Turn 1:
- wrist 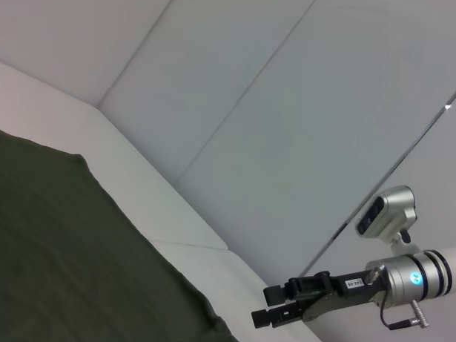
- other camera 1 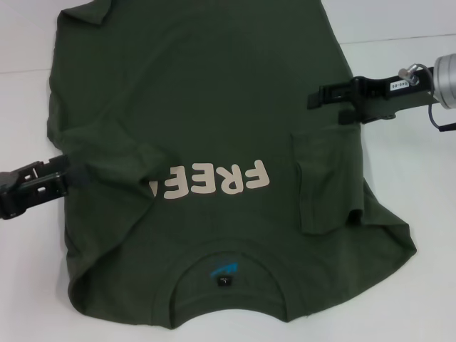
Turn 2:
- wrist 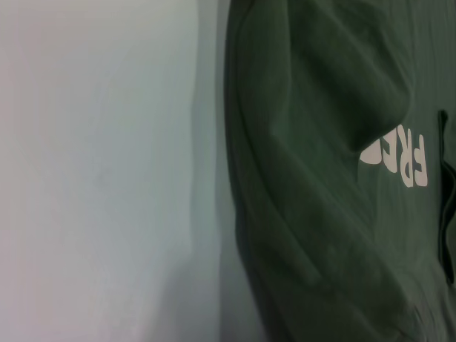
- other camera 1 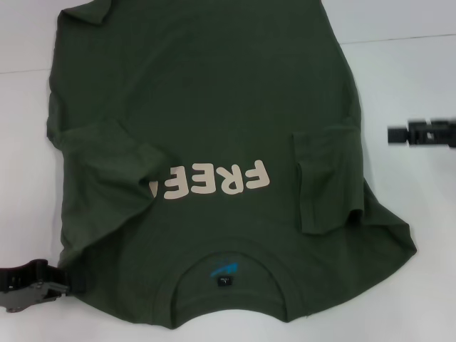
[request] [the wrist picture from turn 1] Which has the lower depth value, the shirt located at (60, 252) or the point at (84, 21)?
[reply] Out of the shirt located at (60, 252) and the point at (84, 21), closest to the camera is the shirt located at (60, 252).
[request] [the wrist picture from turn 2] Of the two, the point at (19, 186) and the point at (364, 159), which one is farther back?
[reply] Ranking the point at (19, 186) and the point at (364, 159) by depth, the farther comes out as the point at (364, 159).
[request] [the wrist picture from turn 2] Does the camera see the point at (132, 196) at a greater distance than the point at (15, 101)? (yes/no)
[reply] Yes.
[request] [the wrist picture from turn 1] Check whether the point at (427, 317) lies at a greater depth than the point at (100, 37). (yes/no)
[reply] No.
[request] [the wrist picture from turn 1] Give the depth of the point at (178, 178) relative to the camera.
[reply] The z-distance from the camera to the point at (178, 178) is 109.2 cm.
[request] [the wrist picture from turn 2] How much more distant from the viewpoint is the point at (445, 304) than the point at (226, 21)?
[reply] Along the viewing axis, the point at (445, 304) lies beyond the point at (226, 21) by 20.5 cm.
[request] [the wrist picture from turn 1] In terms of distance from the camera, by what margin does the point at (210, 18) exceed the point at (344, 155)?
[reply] The point at (210, 18) sits deeper in the scene than the point at (344, 155), by 19.4 cm.
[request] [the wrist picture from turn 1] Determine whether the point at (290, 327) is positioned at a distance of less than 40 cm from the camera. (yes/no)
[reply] No.
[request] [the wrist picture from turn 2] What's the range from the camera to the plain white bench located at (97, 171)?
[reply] The camera is separated from the plain white bench located at (97, 171) by 13.5 cm.
